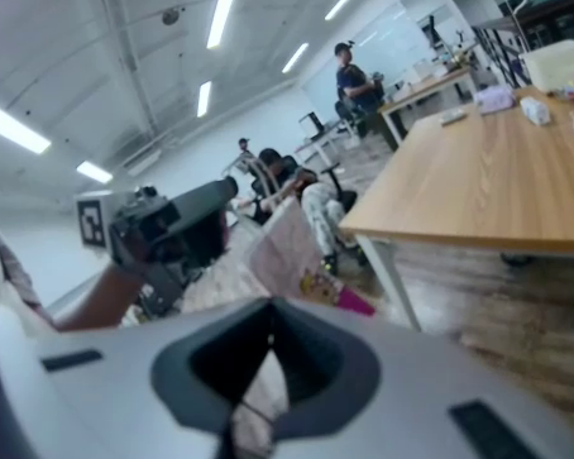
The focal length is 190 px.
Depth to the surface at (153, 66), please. 2081 millimetres, roughly.
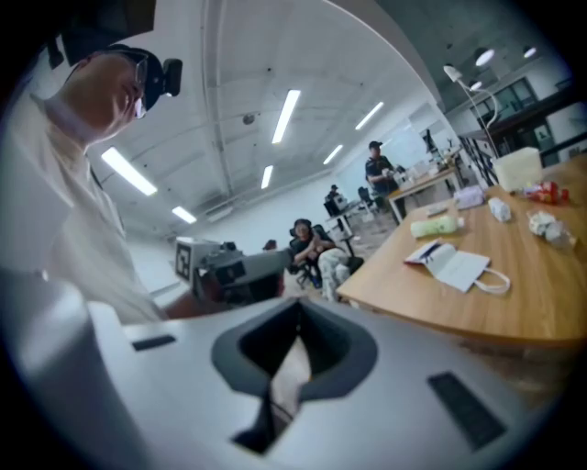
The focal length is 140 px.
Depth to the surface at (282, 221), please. 5216 millimetres, roughly.
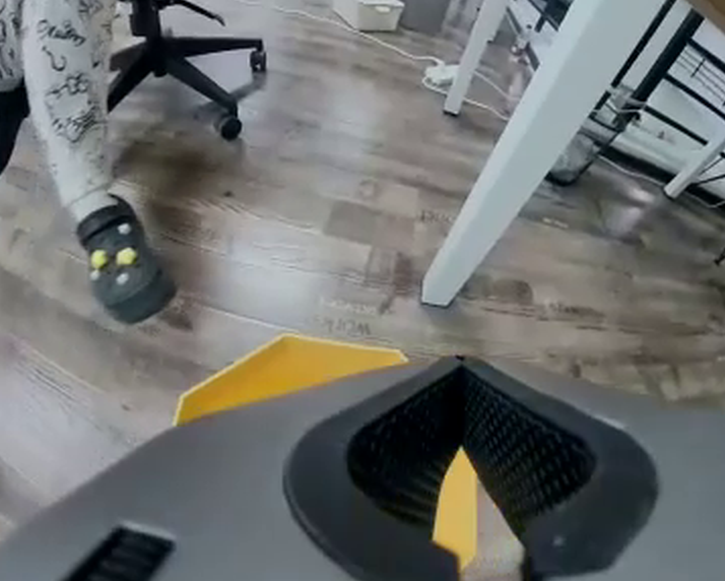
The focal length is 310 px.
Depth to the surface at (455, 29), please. 1295 millimetres, roughly.
